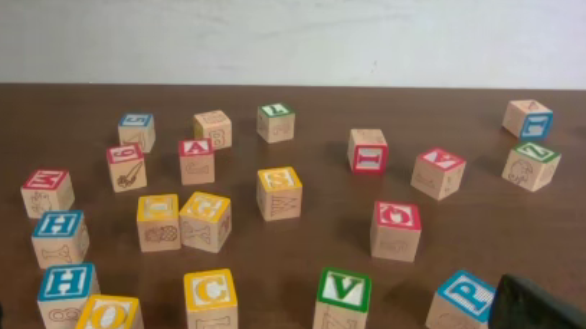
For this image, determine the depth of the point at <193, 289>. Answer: 0.281 m
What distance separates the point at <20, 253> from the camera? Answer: 0.335 m
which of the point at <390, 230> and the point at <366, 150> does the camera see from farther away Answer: the point at <366, 150>
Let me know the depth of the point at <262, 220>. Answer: 0.387 m
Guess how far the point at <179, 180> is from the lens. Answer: 0.428 m
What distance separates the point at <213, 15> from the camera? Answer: 0.569 m
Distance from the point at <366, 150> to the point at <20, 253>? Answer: 0.306 m
